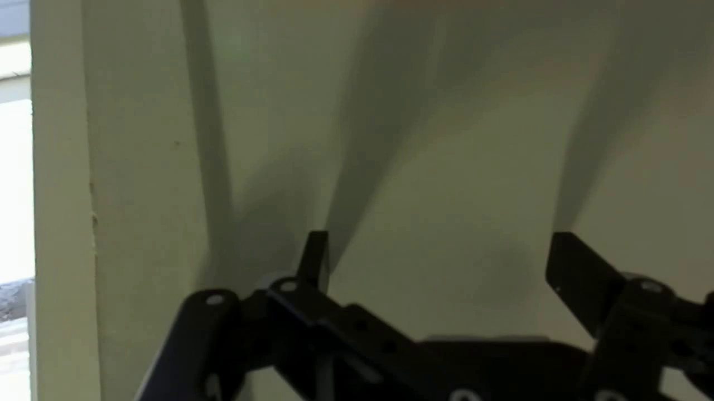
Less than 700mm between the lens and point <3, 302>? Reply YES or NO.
YES.
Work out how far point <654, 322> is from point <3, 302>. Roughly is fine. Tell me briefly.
About 664mm, straight-line.
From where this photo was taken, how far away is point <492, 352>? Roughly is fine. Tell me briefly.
Looks like 92mm.
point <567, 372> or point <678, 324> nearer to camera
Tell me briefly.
I'd say point <567, 372>.
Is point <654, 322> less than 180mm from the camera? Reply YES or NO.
YES.
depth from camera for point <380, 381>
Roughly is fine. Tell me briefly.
78mm, roughly.
